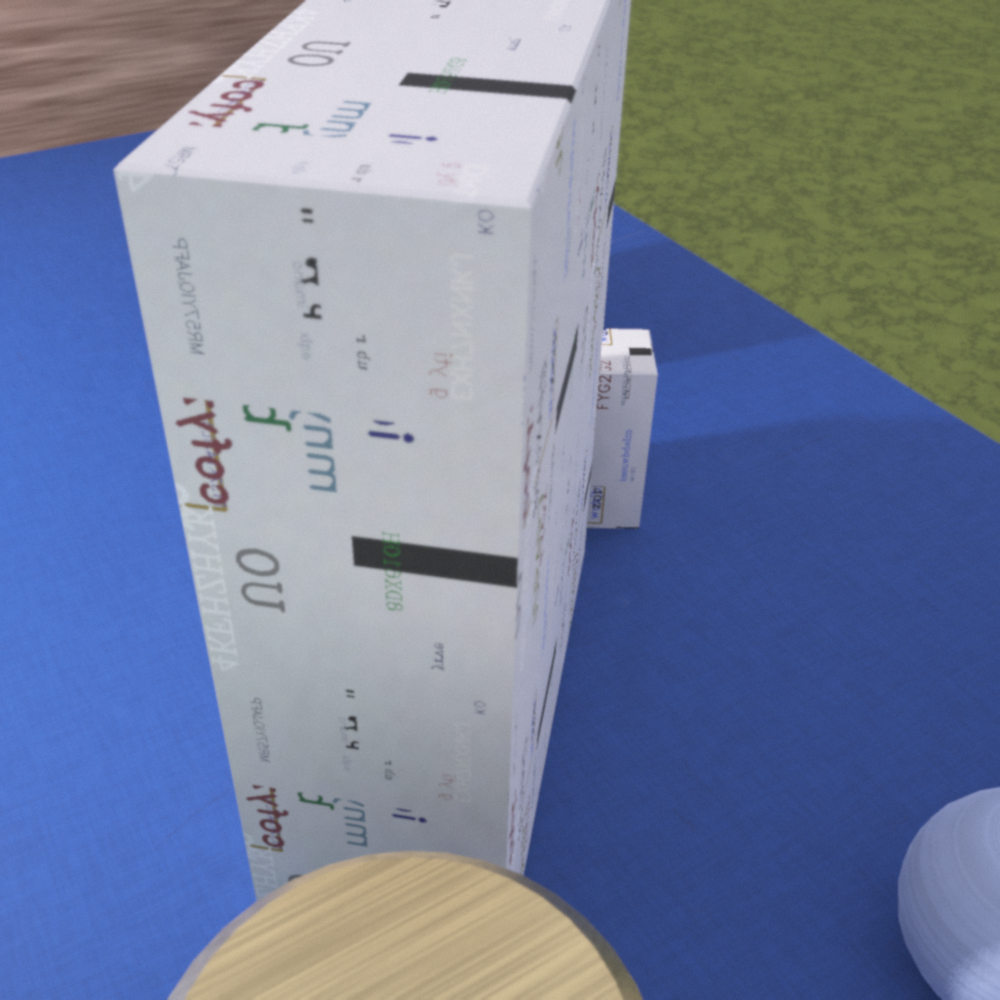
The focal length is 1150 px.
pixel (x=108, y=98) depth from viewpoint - 703 mm
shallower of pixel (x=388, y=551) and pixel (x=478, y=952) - pixel (x=478, y=952)
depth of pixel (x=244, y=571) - 210 mm
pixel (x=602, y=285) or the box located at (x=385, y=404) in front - the box located at (x=385, y=404)
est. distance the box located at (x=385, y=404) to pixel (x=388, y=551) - 31 mm
